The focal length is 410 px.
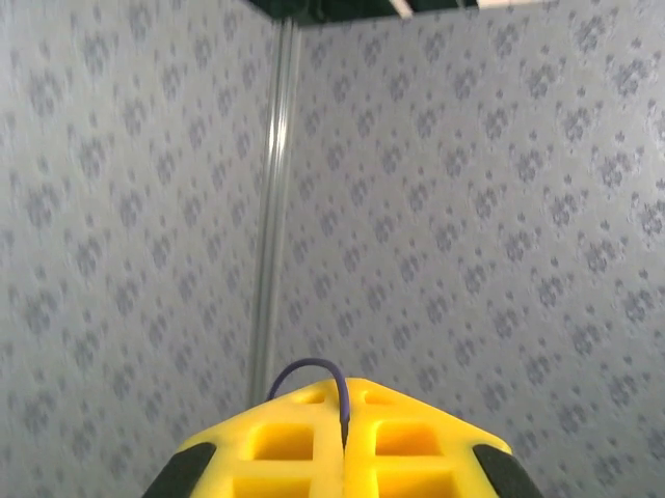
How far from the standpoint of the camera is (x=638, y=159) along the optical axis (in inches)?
22.82

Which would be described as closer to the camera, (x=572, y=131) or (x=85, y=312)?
(x=85, y=312)

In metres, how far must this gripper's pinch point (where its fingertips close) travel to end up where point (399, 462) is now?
0.034

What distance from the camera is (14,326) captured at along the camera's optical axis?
0.468 meters

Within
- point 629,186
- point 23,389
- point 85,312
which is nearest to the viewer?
point 23,389

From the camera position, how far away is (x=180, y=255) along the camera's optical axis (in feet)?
2.212

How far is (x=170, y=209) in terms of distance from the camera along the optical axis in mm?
644

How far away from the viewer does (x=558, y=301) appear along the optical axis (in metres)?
0.637

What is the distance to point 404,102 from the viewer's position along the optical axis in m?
0.729

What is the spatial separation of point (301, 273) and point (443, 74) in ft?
1.505

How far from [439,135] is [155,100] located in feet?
1.500

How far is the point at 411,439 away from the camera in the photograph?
72mm

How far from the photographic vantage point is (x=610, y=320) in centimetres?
60.6

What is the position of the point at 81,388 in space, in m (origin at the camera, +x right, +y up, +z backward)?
(-0.349, -0.190, -0.551)

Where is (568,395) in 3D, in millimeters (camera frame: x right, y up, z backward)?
(365, -231, -637)

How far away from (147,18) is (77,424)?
1.872 ft

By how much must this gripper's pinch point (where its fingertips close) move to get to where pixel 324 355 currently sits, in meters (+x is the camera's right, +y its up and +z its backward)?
(-0.028, -0.181, -0.739)

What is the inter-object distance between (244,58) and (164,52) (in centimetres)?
18.2

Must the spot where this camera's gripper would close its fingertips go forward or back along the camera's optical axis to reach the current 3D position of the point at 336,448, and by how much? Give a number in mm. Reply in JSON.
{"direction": "back", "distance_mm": 30}

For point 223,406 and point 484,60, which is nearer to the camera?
point 484,60

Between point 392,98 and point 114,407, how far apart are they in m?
0.682

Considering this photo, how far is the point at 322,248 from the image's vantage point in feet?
2.694

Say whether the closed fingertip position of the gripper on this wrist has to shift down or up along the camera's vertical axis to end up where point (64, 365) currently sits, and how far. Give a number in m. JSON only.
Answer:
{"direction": "down", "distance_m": 0.117}

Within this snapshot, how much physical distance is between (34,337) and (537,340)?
71.0cm

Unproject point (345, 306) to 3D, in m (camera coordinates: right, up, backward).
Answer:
(0.016, -0.112, -0.805)

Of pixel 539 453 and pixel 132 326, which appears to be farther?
pixel 539 453

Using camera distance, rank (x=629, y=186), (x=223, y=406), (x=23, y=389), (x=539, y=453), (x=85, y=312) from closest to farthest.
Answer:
(x=23, y=389) → (x=85, y=312) → (x=629, y=186) → (x=539, y=453) → (x=223, y=406)
